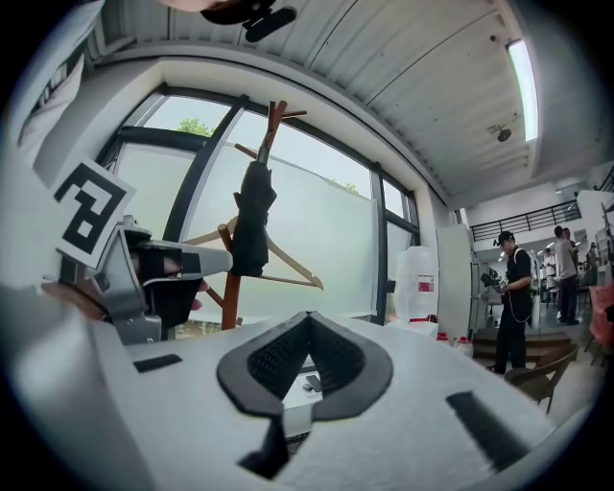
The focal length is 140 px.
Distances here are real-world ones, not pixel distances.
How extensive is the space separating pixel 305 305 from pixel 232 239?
91.4 centimetres

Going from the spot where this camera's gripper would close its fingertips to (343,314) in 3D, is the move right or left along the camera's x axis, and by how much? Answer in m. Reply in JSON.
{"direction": "right", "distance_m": 0.314}

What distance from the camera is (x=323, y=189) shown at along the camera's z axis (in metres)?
1.256

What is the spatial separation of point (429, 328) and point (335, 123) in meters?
1.879

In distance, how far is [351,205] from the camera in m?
1.378

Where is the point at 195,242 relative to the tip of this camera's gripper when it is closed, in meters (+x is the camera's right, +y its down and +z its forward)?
(-0.278, -0.048, 0.203)

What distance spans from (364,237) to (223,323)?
136.2cm

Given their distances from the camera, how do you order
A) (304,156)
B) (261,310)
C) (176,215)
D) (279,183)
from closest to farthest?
(176,215) < (261,310) < (279,183) < (304,156)

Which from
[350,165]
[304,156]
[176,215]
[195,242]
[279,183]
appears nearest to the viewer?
[195,242]

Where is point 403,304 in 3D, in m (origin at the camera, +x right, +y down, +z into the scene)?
(0.599, 0.408, 0.775)

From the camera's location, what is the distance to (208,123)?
2.919 ft

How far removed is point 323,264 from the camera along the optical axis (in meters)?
1.139

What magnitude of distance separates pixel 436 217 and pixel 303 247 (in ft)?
6.994

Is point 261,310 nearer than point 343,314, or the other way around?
point 261,310

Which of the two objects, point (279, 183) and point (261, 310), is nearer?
point (261, 310)

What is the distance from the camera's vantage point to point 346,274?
1228 mm

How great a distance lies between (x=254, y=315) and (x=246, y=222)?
0.830 metres

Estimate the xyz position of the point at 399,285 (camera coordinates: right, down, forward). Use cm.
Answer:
(60.0, 29.9, 84.1)

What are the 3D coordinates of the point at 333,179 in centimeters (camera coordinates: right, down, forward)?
(24.8, -60.6, 138.0)

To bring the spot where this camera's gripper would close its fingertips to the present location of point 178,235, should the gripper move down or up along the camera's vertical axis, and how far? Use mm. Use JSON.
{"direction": "up", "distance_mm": 78}

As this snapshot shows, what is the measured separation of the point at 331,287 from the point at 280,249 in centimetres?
89.6

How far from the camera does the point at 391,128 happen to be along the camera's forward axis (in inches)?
52.49

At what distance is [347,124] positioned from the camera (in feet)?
3.996

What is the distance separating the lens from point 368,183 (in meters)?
1.650

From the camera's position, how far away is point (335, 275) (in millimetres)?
1173

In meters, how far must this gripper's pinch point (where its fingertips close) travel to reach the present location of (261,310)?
0.930

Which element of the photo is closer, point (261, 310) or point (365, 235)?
point (261, 310)
